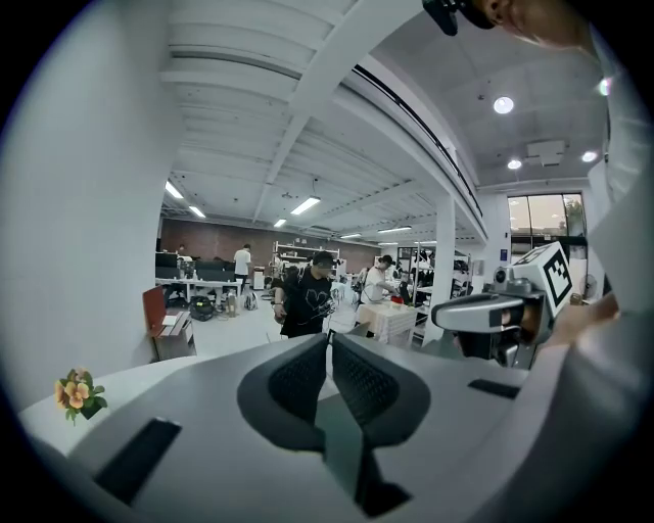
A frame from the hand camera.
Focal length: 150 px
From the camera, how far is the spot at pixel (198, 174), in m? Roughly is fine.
Close to 2.15 m.
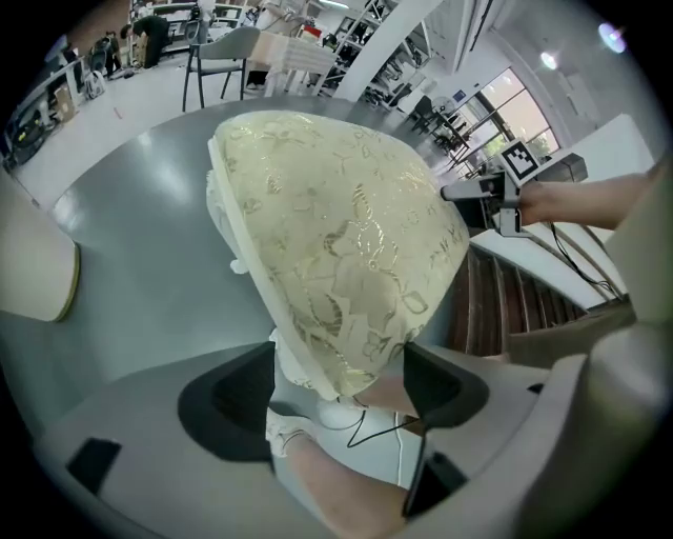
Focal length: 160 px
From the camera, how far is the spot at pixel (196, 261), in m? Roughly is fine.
Close to 0.37 m.
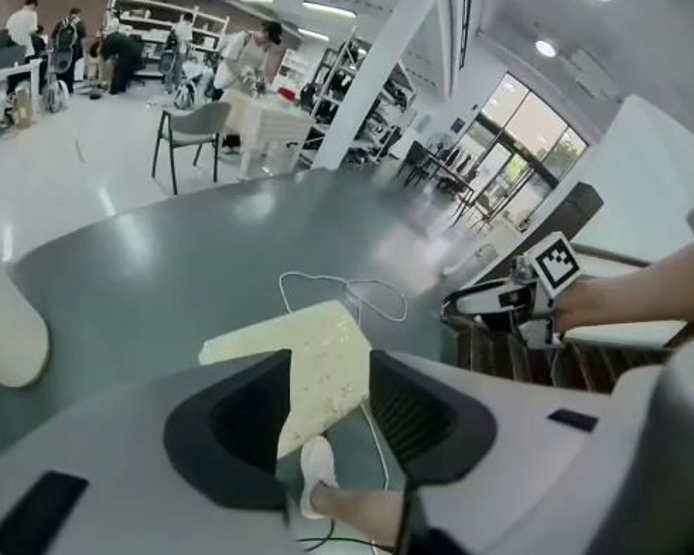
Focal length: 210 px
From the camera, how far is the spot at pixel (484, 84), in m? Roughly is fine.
Close to 4.02 m.
